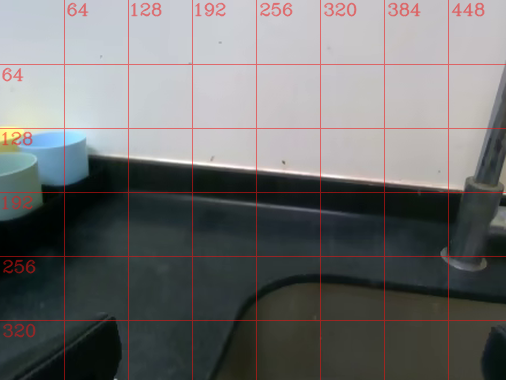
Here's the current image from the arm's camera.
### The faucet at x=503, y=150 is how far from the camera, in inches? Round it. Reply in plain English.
From where the picture was taken, the faucet at x=503, y=150 is about 14 in away.

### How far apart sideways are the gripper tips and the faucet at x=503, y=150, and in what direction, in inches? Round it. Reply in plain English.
The lateral shift required before the jaws line up with the faucet at x=503, y=150 is 7 in to the right.

